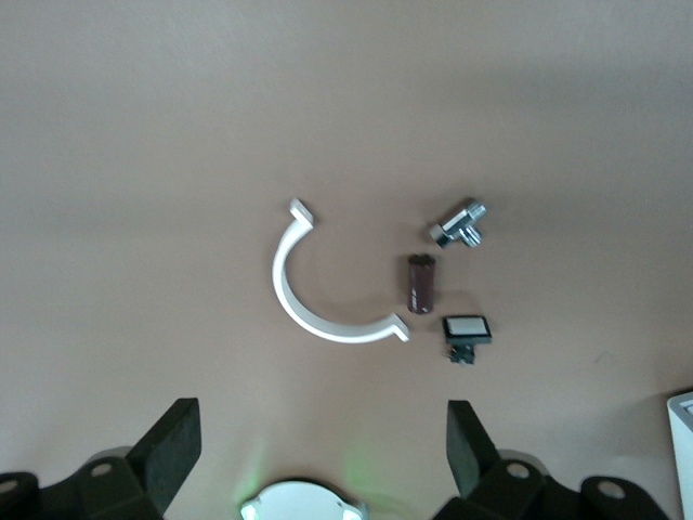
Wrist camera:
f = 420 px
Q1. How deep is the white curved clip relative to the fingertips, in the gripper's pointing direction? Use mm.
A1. 314 mm

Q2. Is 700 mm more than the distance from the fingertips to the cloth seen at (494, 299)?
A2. No cloth in view

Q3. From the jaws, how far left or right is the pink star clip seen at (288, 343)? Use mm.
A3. Not in frame

